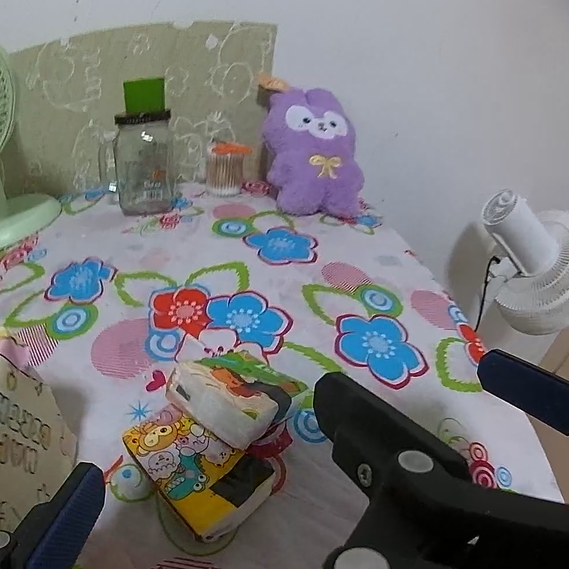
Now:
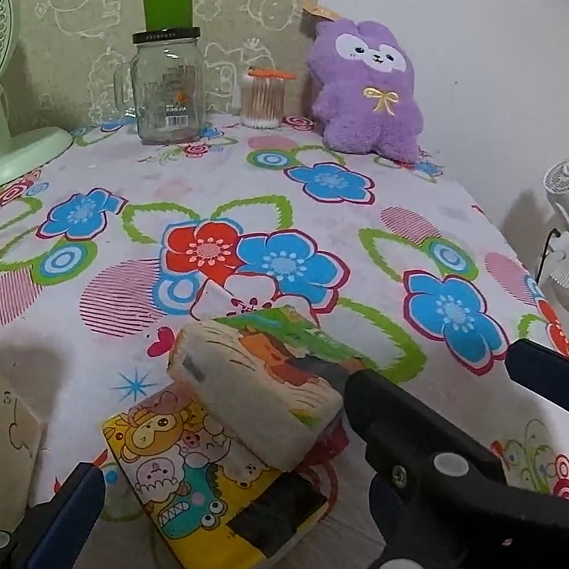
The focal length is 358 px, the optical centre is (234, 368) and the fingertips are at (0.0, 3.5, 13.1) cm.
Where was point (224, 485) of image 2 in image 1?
[206, 466]
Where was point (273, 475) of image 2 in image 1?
[237, 456]
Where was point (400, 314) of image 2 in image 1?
[331, 350]
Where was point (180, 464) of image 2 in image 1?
[177, 454]
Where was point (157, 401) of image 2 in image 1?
[158, 417]
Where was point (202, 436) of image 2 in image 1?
[190, 437]
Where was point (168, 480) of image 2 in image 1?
[170, 464]
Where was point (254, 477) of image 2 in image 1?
[225, 460]
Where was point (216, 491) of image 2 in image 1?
[201, 469]
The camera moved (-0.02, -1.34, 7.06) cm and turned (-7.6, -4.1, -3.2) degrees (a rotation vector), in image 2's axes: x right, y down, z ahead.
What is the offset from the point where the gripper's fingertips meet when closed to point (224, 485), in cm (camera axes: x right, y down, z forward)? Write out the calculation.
Same point in image 1: (206, 466)
Lens distortion: small
With the camera's turn undone = (206, 466) rotated by (7.6, 4.1, 3.2) degrees = (228, 415)
Shift in y = 415 − 485 = -70 px
Pixels from centre = 415 − 368 = 47 px
Depth = (focal length × move down − pixels from centre × move ahead) / shift = (358 × (-1.34) − 47 × 7.06) / (-70) = (-479.72 − 331.82) / (-70) = -811.54 / (-70) = 11.6 cm
Right of the camera = (x − centre x) × depth / focal length = (224 − 234) × 11.6 / 358 = -0.3 cm
Down from the camera = (y − centre y) × depth / focal length = (485 − 368) × 11.6 / 358 = 3.8 cm
From the fingertips = (right, down, depth) − fingertips = (-0.3, 3.8, 11.6) − (0.0, 3.5, 13.1) = (-0.3, 0.3, -1.5) cm
Would closing now pinch that exact spot? yes
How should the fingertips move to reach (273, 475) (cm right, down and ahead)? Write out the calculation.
Same point in image 1: (237, 456)
Lens distortion: small
With the camera's turn undone = (237, 456) rotated by (7.6, 4.1, 3.2) degrees = (259, 408)
Shift in y = 408 − 475 = -67 px
Pixels from centre = 408 − 368 = 40 px
Depth = (focal length × move down − pixels from centre × move ahead) / shift = (358 × (-1.34) − 40 × 7.06) / (-67) = (-479.72 − 282.4) / (-67) = -762.12 / (-67) = 11.4 cm
Right of the camera = (x − centre x) × depth / focal length = (273 − 234) × 11.4 / 358 = 1.2 cm
Down from the camera = (y − centre y) × depth / focal length = (475 − 368) × 11.4 / 358 = 3.4 cm
From the fingertips = (right, down, depth) − fingertips = (1.2, 3.4, 11.4) − (0.0, 3.5, 13.1) = (1.2, -0.1, -1.7) cm
Would closing now pinch that exact spot? yes
